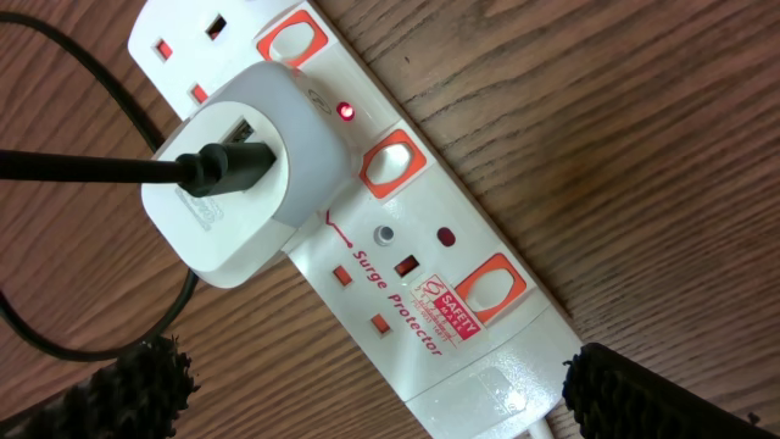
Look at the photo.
the small red light located at column 345, row 109 relative to gripper: 1.4 centimetres left, then 4.9 centimetres up, then 6.5 centimetres forward
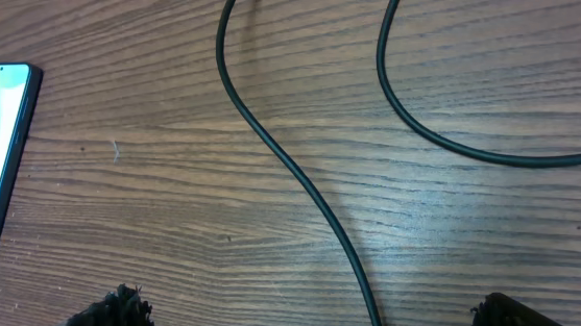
the phone located at column 15, row 78 relative to gripper: 25.2 centimetres left, then 3.7 centimetres up, then 21.4 centimetres forward
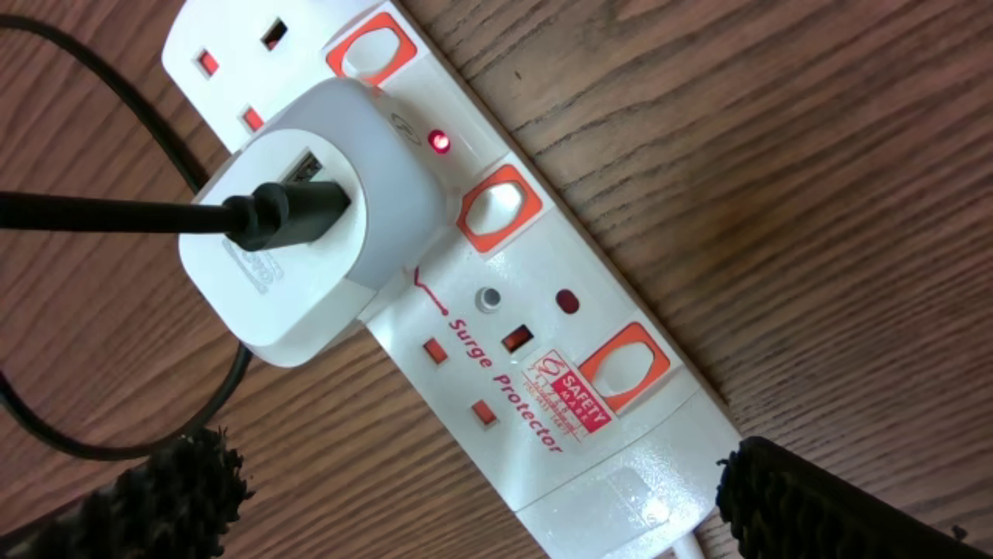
the small red light located at column 439, row 140 relative to gripper: 1.4 centimetres left, then 4.8 centimetres up, then 6.5 centimetres forward
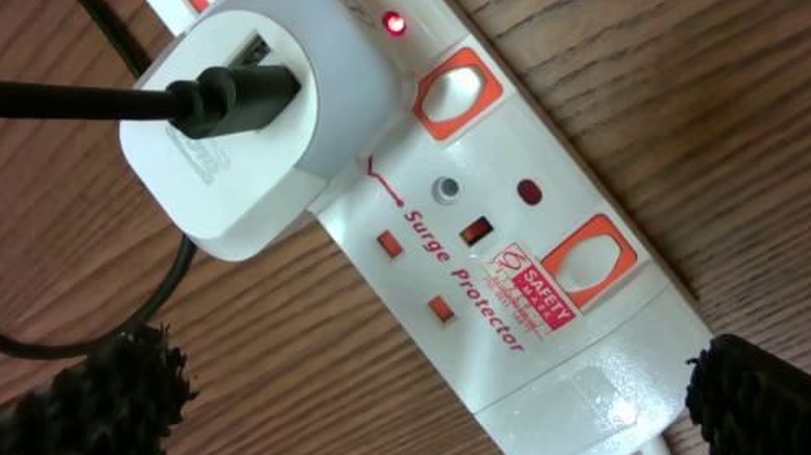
the small red light located at column 394, row 20 relative to gripper: 1.4 centimetres left, then 4.9 centimetres up, then 6.5 centimetres forward
